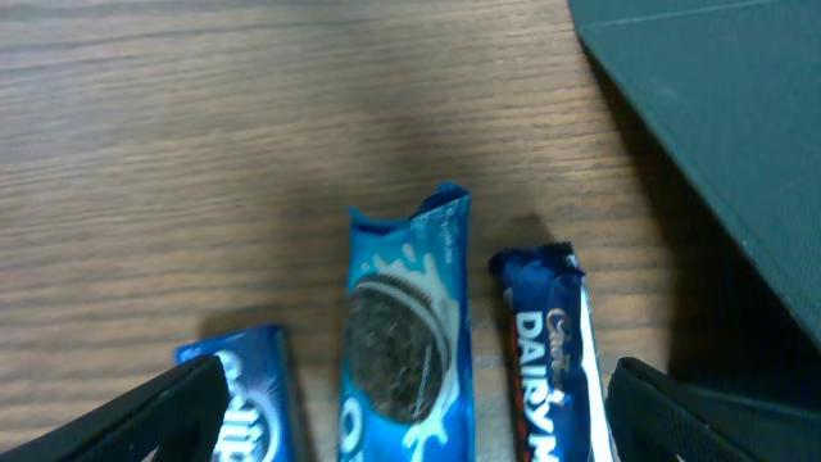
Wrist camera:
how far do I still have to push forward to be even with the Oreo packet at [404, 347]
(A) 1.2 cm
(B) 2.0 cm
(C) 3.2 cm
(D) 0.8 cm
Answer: (C)
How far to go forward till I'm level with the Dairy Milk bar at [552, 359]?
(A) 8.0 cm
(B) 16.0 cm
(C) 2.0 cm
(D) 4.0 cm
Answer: (D)
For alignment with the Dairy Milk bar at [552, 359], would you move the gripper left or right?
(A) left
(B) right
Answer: (B)
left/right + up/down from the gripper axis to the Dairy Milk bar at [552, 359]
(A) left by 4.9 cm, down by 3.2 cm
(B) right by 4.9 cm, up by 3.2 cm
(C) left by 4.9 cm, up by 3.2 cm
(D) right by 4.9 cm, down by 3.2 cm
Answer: (D)
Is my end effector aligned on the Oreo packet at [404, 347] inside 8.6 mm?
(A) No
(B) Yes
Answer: (A)
